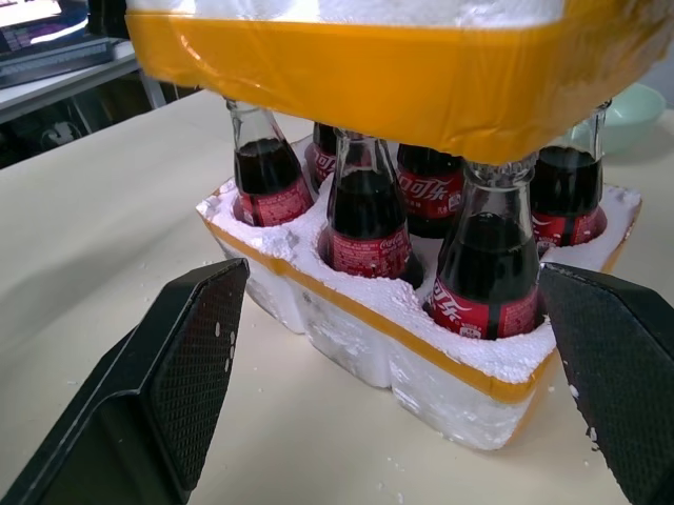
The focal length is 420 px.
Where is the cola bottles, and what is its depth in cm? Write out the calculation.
Position in the image: (363, 226)
Endpoints: (363, 275), (387, 147)
Apparent size = sqrt((387 - 363)^2 + (275 - 147)^2) = 130 px
Actual size: about 7.6 cm
Distance from the camera = focal length * actual size / apparent size = 420 * 7.6 / 130 = 24.6 cm
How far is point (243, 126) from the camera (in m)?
0.269
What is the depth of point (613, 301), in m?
0.074
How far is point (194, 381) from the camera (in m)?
0.069
